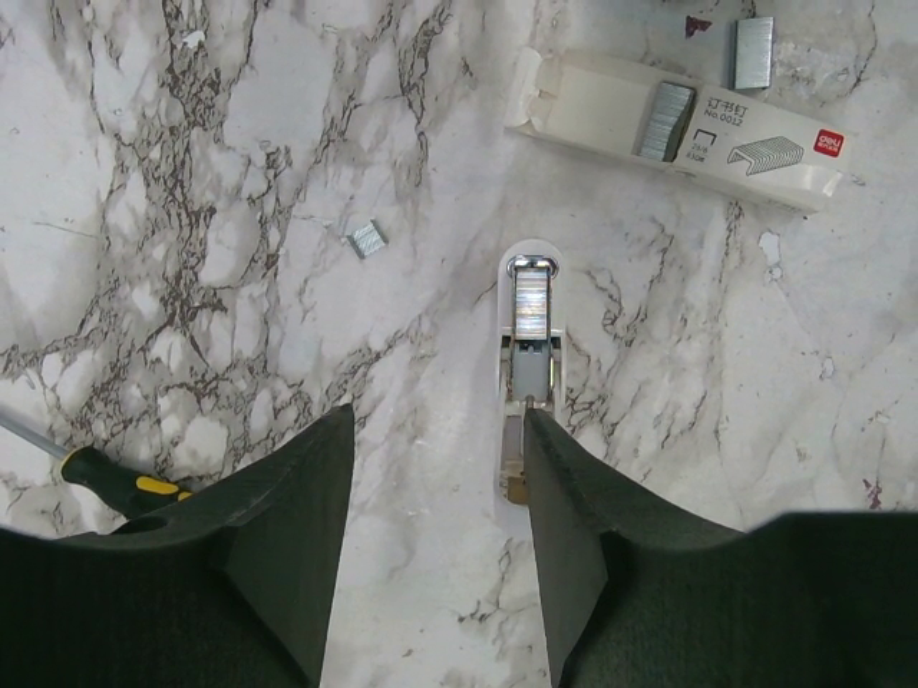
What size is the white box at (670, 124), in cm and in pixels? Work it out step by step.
True span ≈ 11.9 cm
Edge pixels: (515, 78), (842, 176)
Span in pixels = sqrt((842 - 515)^2 + (176 - 78)^2) = 341 px
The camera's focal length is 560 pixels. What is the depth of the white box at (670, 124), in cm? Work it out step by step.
Distance from the camera = focal length * true span / span in pixels = 560 * 11.9 / 341 = 19.5 cm
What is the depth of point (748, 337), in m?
0.225
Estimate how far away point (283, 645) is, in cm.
9.0
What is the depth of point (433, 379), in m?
0.243
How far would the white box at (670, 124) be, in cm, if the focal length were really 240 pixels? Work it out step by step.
Distance from the camera = focal length * true span / span in pixels = 240 * 11.9 / 341 = 8.4 cm
